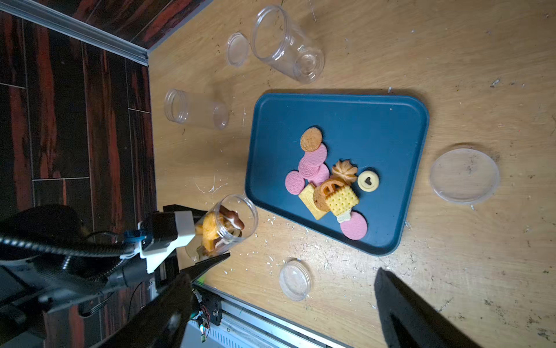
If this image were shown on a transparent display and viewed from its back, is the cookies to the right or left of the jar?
left

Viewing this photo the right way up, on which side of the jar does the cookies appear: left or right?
right

